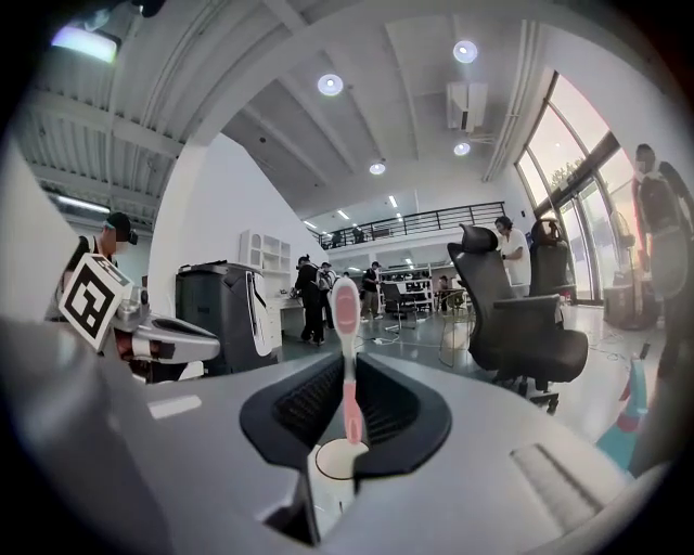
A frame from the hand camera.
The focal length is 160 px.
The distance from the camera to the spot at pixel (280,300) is 2489 millimetres.
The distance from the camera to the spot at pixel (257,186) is 2734 millimetres.
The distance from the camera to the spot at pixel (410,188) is 5613 millimetres.
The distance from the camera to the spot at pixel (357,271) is 6913 millimetres.
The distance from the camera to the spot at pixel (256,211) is 2708 millimetres.
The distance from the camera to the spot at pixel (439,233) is 5050 millimetres.
